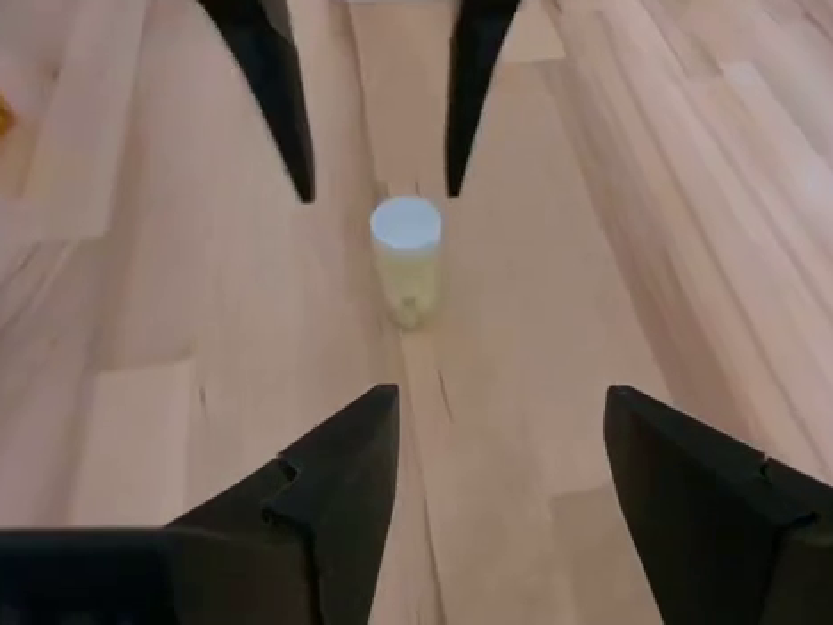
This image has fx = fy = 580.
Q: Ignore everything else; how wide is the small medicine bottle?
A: Close to 2.4 cm.
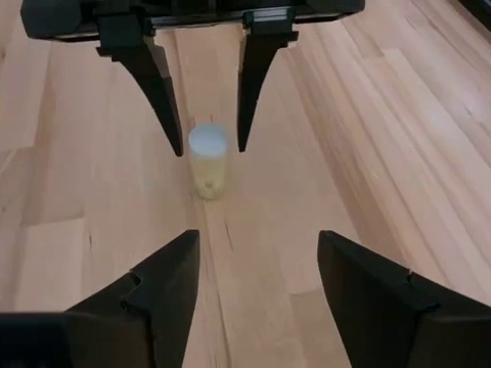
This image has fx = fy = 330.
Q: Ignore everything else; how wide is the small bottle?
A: Close to 2.7 cm.
